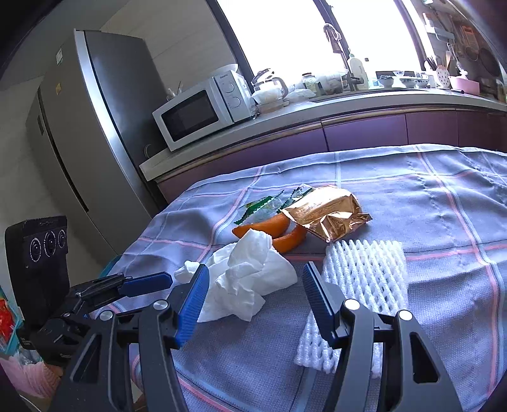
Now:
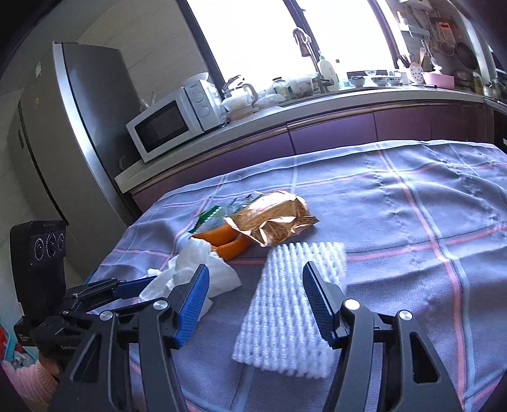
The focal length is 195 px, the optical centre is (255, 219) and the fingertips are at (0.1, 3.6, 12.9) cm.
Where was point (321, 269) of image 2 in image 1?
[385, 267]
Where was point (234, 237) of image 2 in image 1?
[284, 231]
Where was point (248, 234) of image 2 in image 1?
[308, 228]
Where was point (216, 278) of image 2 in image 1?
[274, 274]
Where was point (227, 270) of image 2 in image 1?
[286, 265]
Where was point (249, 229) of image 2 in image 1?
[308, 223]
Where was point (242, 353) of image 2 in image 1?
[301, 355]
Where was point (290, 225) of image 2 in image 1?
[348, 221]
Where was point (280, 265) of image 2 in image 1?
[343, 262]
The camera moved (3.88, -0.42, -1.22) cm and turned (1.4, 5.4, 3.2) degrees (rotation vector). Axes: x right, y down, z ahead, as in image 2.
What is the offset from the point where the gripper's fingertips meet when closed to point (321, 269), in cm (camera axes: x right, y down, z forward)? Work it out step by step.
Same point in image 1: (385, 267)
Lens distortion: too large to triangulate
Estimated depth: about 14.4 cm
Right of the camera: about 5.2 cm
Down from the camera: about 3.9 cm
Offset = (right, down, depth) - fingertips = (5.2, 3.9, 14.4) - (0.1, 3.6, 12.9) = (5.1, 0.3, 1.5) cm
Is that point where the fingertips would close? no
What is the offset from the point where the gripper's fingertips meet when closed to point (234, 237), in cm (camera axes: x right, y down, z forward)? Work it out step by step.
Same point in image 1: (284, 231)
Lens distortion: small
With the camera's turn undone = (284, 231) rotated by (-1.4, -5.4, -3.2) degrees = (266, 235)
Shift in x = 266 - 234 = 32 px
Pixels from centre = 266 - 255 = 11 px
Depth = (focal length * move right - pixels from centre * move ahead) / shift = (195 * 3.88 - 11 * (-1.22)) / 32 = (756.6 - (-13.42)) / 32 = 770.02 / 32 = 24.1 cm
Right of the camera = (x - centre x) * depth / focal length = (234 - 255) * 24.1 / 195 = -2.6 cm
Down from the camera = (y - centre y) * depth / focal length = (237 - 219) * 24.1 / 195 = 2.2 cm
Offset = (right, down, depth) - fingertips = (-2.6, 2.2, 24.1) - (0.1, 3.6, 12.9) = (-2.7, -1.4, 11.2) cm
Is that point where the fingertips would close? no
